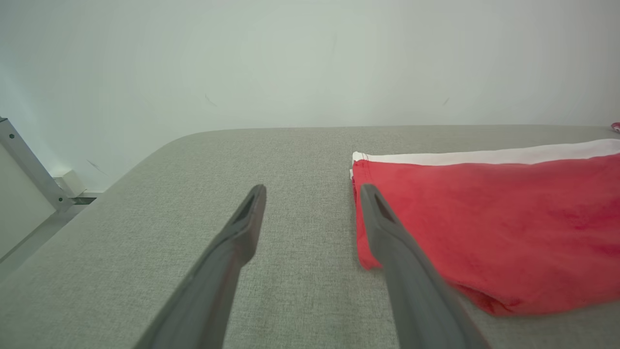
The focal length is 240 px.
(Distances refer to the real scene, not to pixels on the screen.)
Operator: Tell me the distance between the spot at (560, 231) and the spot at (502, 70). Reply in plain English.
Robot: The direct distance between the spot at (560, 231) and the spot at (502, 70) works out to 511 mm.
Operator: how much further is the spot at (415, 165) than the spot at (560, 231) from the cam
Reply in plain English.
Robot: The range offset of the spot at (415, 165) beyond the spot at (560, 231) is 87 mm.
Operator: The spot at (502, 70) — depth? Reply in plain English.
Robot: The distance between the camera and the spot at (502, 70) comes out to 522 mm.
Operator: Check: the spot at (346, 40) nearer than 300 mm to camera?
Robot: No
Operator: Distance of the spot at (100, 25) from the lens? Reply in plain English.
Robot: In camera coordinates, the spot at (100, 25) has a depth of 532 mm.
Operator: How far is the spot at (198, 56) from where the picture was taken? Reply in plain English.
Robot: The distance between the lens and the spot at (198, 56) is 558 mm.
